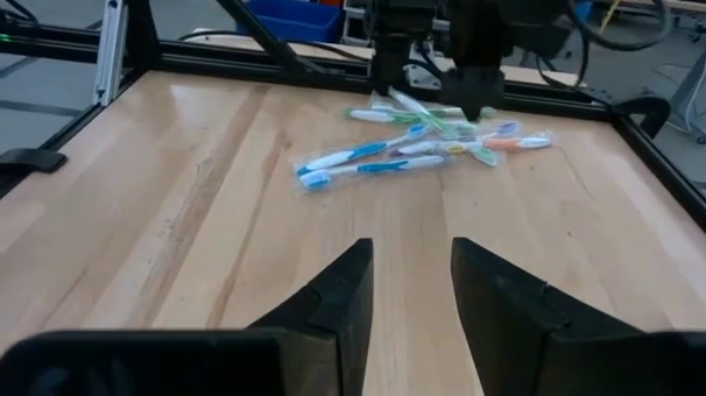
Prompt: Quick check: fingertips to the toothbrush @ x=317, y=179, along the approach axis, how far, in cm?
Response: About 28.9 centimeters

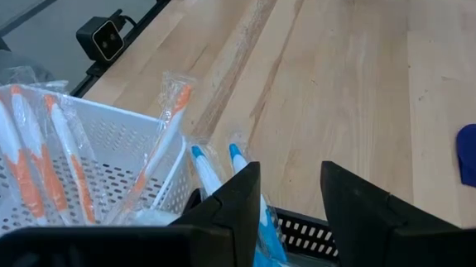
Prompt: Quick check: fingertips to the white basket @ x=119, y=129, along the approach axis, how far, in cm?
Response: About 13.1 centimeters

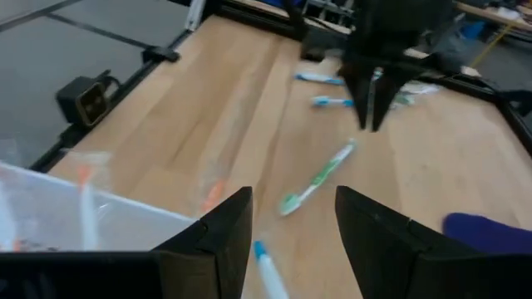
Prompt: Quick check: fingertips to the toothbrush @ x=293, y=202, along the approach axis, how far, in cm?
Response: About 19.0 centimeters

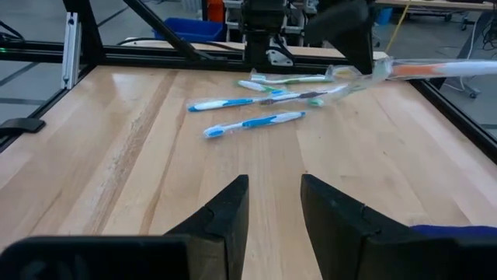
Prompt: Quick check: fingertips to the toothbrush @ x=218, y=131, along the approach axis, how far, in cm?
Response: About 28.0 centimeters

